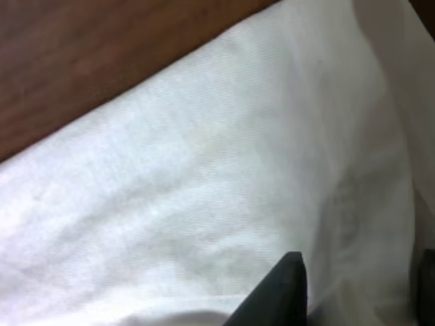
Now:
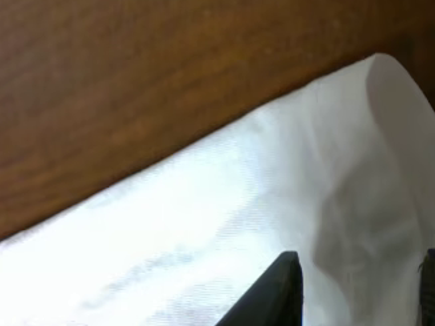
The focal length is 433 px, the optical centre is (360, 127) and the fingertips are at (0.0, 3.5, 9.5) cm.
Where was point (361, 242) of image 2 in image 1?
[347, 166]
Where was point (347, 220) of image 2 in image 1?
[332, 141]
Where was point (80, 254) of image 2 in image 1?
[54, 188]
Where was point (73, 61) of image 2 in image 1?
out of view
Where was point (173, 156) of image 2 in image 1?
[146, 81]
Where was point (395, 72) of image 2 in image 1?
out of view
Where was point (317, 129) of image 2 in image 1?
[300, 43]
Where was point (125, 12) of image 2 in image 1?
out of view
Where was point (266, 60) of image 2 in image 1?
out of view
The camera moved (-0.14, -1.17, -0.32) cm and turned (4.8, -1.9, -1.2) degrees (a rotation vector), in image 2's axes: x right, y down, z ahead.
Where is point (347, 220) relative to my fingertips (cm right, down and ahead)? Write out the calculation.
Match in image 1: (332, 141)
Lens distortion: small
Corrected for the turn = (332, 141) rotated by (-4.8, 1.9, 1.2) degrees = (346, 177)
Disparity in y = 177 - 220 = -43 px
Pixels from centre = 177 - 127 = 50 px
Depth = (focal length * move down - pixels from centre * move ahead) / disparity = (433 * (-1.17) - 50 * (-0.32)) / (-43) = (-506.61 - (-16)) / (-43) = -490.61 / (-43) = 11.4 cm
Right of the camera = (x - centre x) * depth / focal length = (347 - 360) * 11.4 / 433 = -0.3 cm
Down from the camera = (y - centre y) * depth / focal length = (220 - 127) * 11.4 / 433 = 2.4 cm
Offset = (right, down, depth) - fingertips = (-0.3, 2.4, 11.4) - (0.0, 3.5, 9.5) = (-0.3, -1.1, 1.9) cm
Between the fingers? no
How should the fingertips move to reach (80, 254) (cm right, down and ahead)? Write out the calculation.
Match in image 1: (54, 188)
Lens distortion: small
Corrected for the turn = (54, 188) rotated by (-4.8, 1.9, 1.2) degrees = (69, 217)
Disparity in y = 217 - 254 = -37 px
Pixels from centre = 217 - 127 = 90 px
Depth = (focal length * move down - pixels from centre * move ahead) / disparity = (433 * (-1.17) - 90 * (-0.32)) / (-37) = (-506.61 - (-28.8)) / (-37) = -477.81 / (-37) = 12.9 cm
Right of the camera = (x - centre x) * depth / focal length = (80 - 360) * 12.9 / 433 = -8.3 cm
Down from the camera = (y - centre y) * depth / focal length = (254 - 127) * 12.9 / 433 = 3.8 cm
Offset = (right, down, depth) - fingertips = (-8.3, 3.8, 12.9) - (0.0, 3.5, 9.5) = (-8.3, 0.3, 3.4) cm
Between the fingers? no
